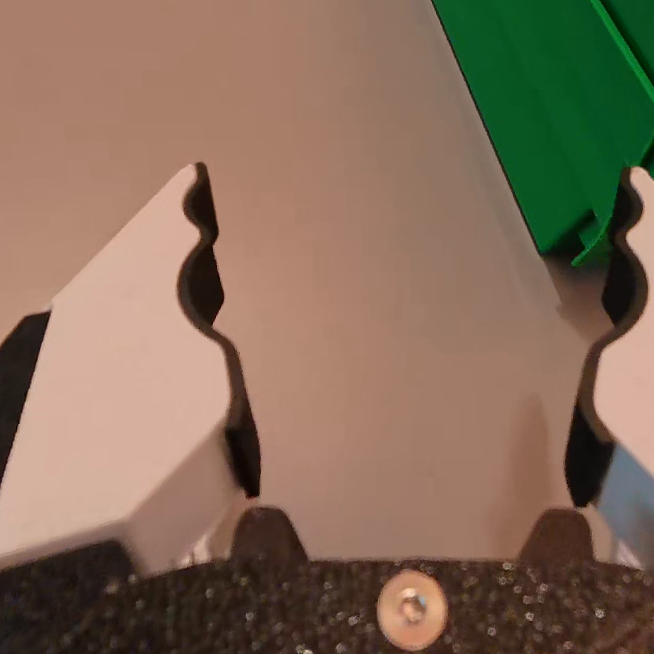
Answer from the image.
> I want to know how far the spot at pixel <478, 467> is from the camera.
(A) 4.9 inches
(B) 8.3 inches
(B) 8.3 inches
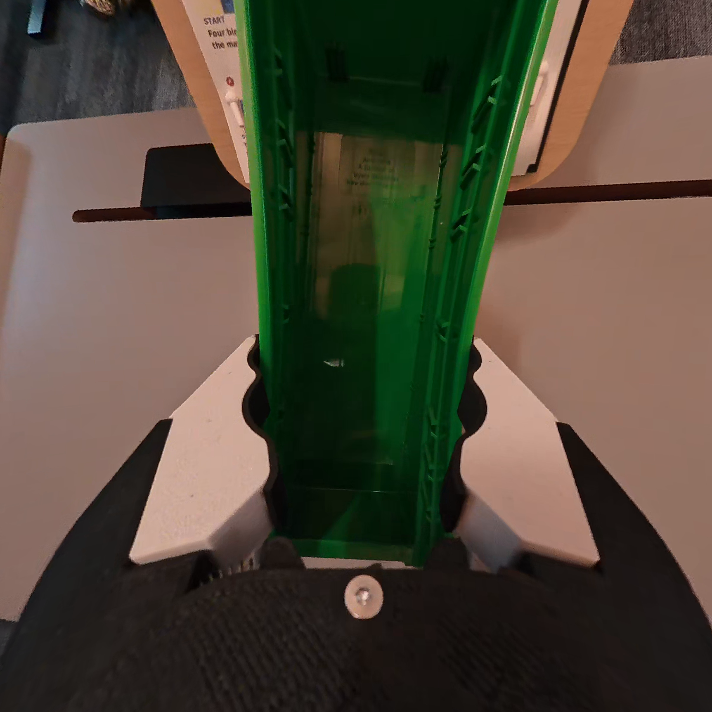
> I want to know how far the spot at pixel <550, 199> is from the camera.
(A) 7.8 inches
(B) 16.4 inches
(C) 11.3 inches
(B) 16.4 inches
